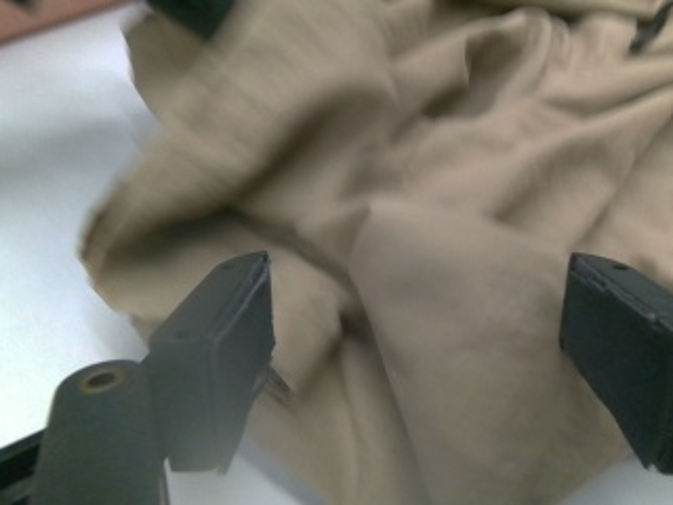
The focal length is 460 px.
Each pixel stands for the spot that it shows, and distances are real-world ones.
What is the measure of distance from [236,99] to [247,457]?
102 millimetres

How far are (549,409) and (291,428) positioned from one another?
6.6 centimetres

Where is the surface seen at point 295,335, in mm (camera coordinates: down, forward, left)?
(23, 126, 11)

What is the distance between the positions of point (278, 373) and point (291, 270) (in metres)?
0.042

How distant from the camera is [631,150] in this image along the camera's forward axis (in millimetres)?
168

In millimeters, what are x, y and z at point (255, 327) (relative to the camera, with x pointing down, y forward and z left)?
(14, 88, 15)

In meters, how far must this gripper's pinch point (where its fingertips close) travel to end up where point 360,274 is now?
0.017

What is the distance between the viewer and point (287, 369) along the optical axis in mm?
120

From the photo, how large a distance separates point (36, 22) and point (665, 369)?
365 mm

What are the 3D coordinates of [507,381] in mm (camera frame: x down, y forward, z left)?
(28, 96, -37)

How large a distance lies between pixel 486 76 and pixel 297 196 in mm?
115

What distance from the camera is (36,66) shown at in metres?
0.284

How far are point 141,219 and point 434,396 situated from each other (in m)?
0.096

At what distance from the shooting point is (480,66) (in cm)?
21.0

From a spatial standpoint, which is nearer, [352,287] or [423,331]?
[423,331]

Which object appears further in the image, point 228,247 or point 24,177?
point 24,177

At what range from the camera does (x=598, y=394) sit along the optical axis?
83 millimetres

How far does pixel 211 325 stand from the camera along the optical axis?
0.241ft

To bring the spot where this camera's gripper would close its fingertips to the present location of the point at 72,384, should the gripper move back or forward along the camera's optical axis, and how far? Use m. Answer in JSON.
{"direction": "back", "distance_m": 0.047}

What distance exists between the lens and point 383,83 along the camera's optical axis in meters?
0.164

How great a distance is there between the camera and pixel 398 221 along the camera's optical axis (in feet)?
0.382

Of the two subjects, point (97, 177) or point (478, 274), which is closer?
point (478, 274)

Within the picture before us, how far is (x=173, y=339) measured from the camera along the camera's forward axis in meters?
0.069

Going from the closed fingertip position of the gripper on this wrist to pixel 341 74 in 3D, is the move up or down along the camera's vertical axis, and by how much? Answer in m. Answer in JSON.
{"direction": "up", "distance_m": 0.065}

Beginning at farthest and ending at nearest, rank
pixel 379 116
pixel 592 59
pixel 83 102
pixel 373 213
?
1. pixel 83 102
2. pixel 592 59
3. pixel 379 116
4. pixel 373 213

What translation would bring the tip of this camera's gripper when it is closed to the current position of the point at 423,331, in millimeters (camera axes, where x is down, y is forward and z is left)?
(12, -5, -2)

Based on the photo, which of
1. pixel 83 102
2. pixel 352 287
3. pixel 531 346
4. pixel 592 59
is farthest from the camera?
pixel 83 102
